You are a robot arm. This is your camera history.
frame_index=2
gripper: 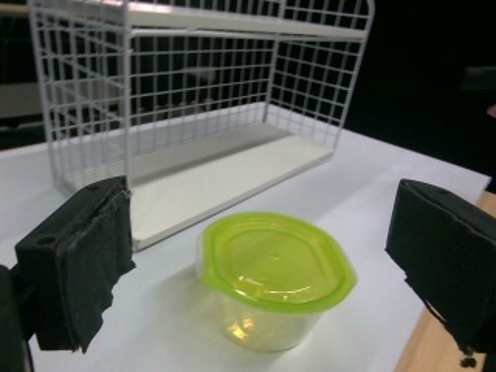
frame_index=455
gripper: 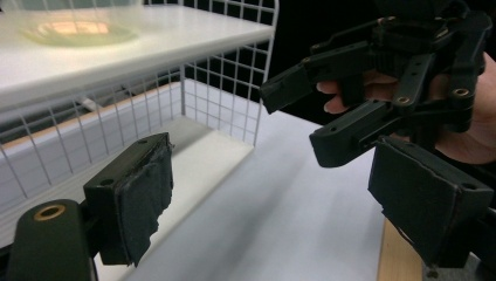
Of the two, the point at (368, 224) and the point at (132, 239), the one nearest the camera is the point at (132, 239).
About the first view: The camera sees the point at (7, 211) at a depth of 326 millimeters.
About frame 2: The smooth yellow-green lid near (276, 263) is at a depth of 235 millimeters.
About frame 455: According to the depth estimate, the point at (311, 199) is 359 millimeters from the camera.
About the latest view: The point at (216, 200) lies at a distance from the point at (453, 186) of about 293 millimeters.
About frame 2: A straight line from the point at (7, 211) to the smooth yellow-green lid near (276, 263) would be 281 millimeters long.
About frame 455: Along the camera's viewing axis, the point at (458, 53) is 141 millimeters out.
